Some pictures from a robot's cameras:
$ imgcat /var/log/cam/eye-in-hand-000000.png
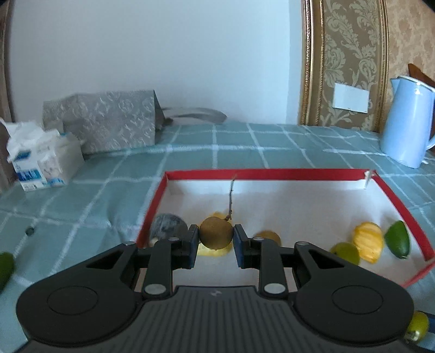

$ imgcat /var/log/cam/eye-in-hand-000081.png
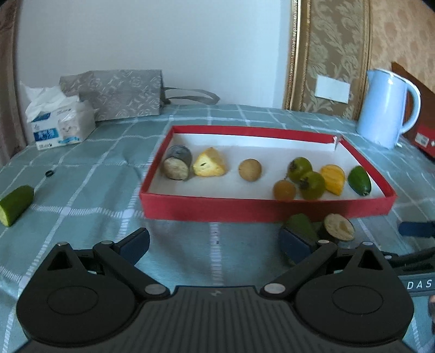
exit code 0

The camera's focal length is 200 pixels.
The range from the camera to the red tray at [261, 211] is 7.5 inches.
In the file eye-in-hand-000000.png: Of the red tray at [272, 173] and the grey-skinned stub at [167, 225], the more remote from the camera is the red tray.
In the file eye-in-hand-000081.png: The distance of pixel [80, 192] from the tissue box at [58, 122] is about 8.3 inches.
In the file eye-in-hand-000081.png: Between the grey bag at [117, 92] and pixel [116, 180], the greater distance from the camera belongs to the grey bag at [117, 92].
